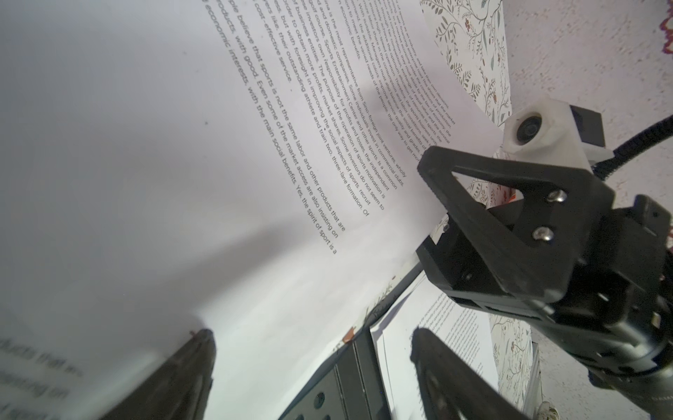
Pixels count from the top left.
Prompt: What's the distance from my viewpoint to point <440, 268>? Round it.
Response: 16 cm.

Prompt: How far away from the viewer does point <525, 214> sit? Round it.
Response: 12 cm.

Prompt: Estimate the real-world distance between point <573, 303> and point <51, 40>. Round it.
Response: 22 cm.

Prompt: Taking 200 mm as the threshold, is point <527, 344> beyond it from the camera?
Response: Yep.

